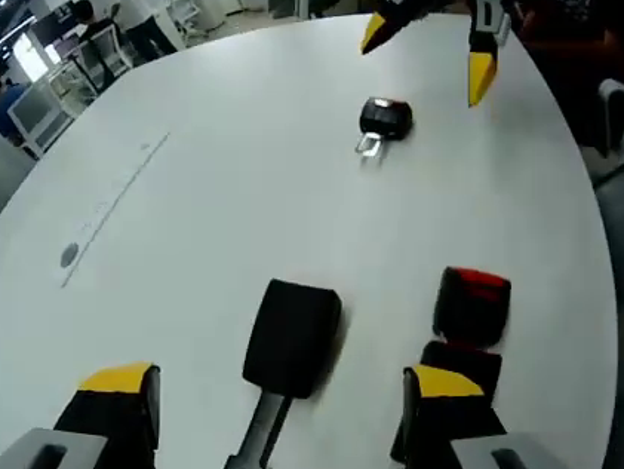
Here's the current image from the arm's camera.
Find the distance between the spot at (334, 383) and the camera. Answer in centimetres. 19.9cm
Find the distance between the spot at (497, 20) and the camera. Answer in centimetres. 19.2cm
Find the distance between the spot at (215, 218) and the camera. Answer in centimetres. 31.6cm
Find the distance between the spot at (113, 150) and the camera. Answer in centimetres. 49.6cm
Find the distance between the spot at (267, 49) and the camera. Answer in centimetres. 59.1cm
Find the distance between the spot at (504, 48) and the camera. Answer in centimetres. 40.4cm
From this vantage point, how far off is the spot at (334, 281)? Answer in centimetres. 24.6cm
What's the distance between the spot at (267, 49) and the spot at (497, 20)? Answer in centimetres. 52.3cm
